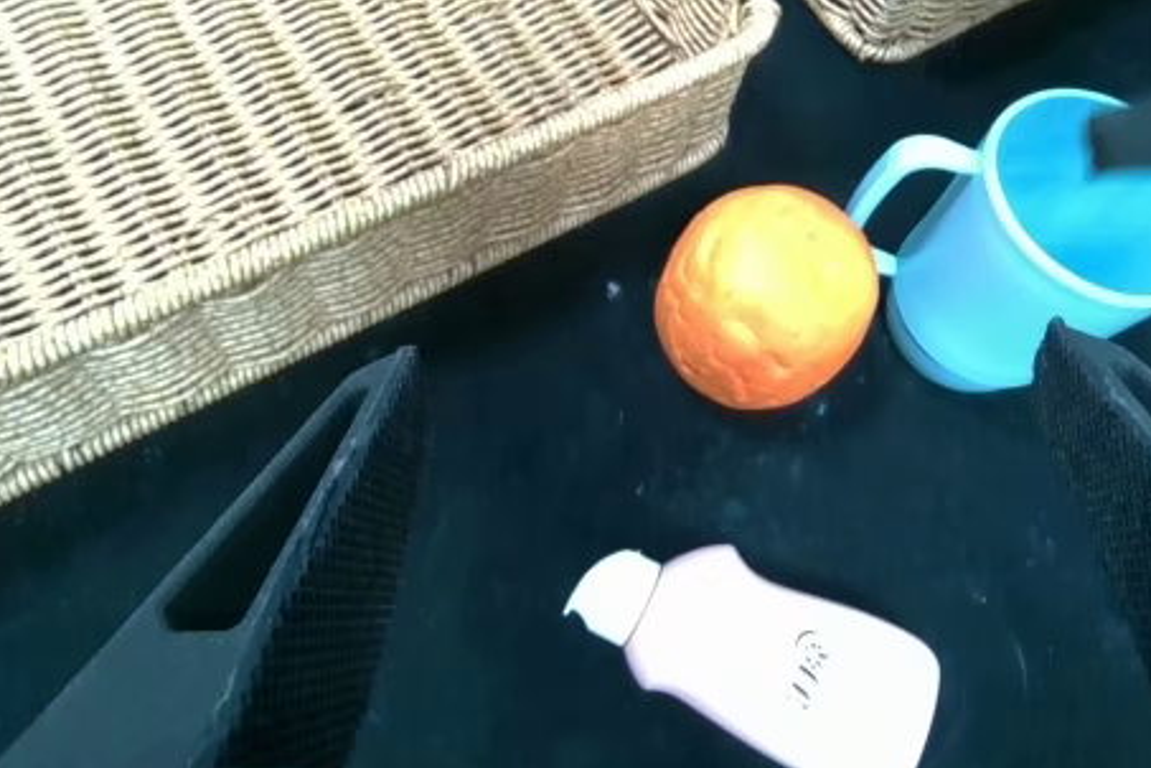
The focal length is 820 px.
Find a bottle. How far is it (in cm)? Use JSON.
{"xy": [796, 670], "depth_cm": 24.7}
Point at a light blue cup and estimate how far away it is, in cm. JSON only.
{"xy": [989, 255], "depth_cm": 25.2}
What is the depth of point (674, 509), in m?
0.288
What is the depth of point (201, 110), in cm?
30.1
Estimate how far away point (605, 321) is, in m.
0.310
